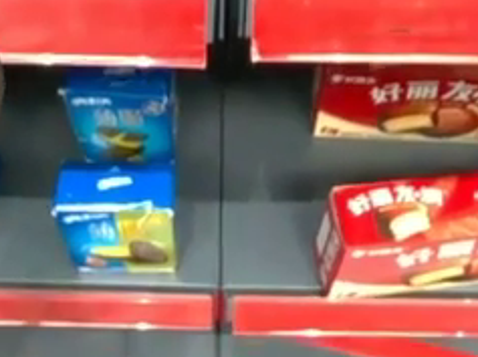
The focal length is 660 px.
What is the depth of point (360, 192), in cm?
53.7
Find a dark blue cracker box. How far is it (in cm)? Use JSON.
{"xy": [115, 200], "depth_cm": 51.1}
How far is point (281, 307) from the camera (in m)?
0.600
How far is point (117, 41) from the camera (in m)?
0.291
